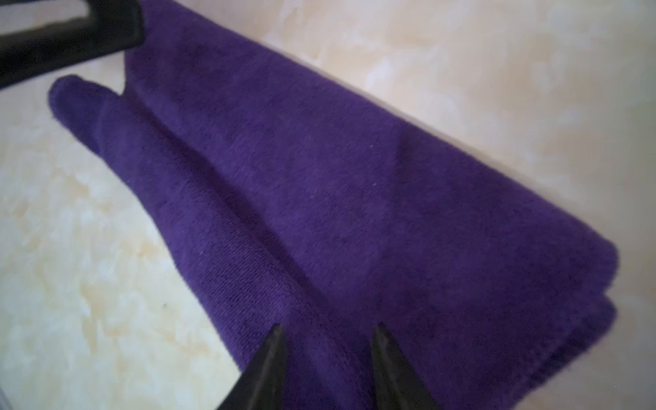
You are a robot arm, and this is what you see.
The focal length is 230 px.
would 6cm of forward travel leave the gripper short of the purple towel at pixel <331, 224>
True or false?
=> False.
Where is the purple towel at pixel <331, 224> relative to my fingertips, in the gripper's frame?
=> 0.4cm to the right, 2.9cm up and 3.5cm forward.
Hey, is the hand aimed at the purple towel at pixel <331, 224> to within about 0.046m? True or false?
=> True.
